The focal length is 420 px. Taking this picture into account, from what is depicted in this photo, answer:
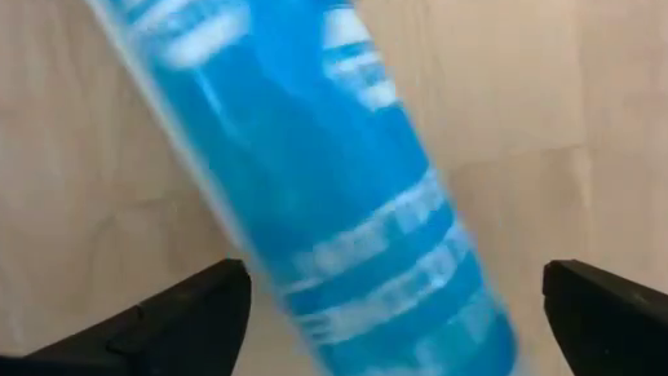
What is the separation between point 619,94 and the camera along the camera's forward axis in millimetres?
125

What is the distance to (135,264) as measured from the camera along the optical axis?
11.4 cm

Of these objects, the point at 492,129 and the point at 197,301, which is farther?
the point at 492,129

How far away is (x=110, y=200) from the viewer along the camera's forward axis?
0.368 ft

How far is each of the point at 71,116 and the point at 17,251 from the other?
37mm

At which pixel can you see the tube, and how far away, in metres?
(354, 222), 0.081 metres

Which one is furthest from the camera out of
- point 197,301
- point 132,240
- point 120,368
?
point 132,240

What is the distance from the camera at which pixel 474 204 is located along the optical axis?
12.2 centimetres

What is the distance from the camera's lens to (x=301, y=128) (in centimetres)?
8.0

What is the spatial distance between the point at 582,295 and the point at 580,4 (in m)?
0.089

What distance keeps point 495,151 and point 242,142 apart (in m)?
0.077

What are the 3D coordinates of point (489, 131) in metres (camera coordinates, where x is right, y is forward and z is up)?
(0.046, 0.121, 0.017)

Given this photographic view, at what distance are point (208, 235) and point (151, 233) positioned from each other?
1.5 cm

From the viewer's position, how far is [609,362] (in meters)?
0.077

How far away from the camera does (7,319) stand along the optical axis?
111mm

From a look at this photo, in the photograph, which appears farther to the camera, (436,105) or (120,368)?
(436,105)

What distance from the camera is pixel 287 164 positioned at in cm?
8.1

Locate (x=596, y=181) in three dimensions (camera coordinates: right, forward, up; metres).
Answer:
(0.082, 0.125, 0.002)
